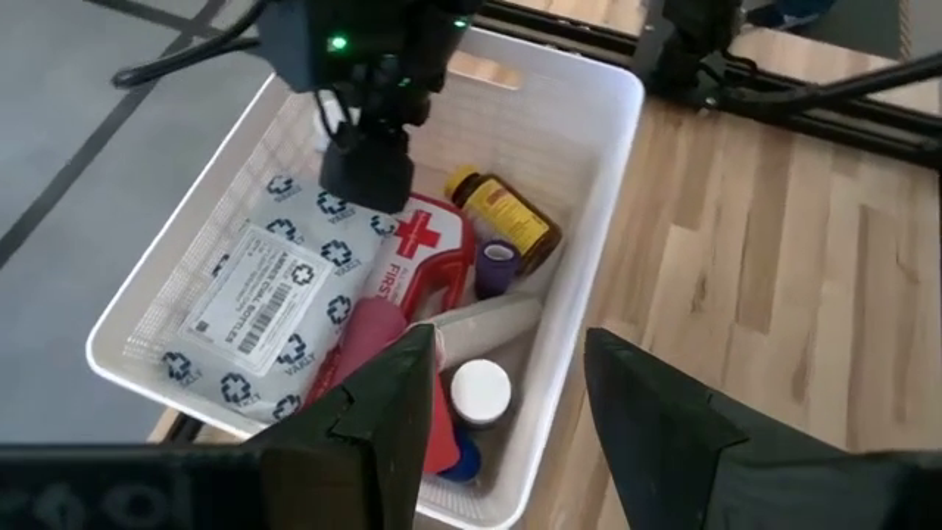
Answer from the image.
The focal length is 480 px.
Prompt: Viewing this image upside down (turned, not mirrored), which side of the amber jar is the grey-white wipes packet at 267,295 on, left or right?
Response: right

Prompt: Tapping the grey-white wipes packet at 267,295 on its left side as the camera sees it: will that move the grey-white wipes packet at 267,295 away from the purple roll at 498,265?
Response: no

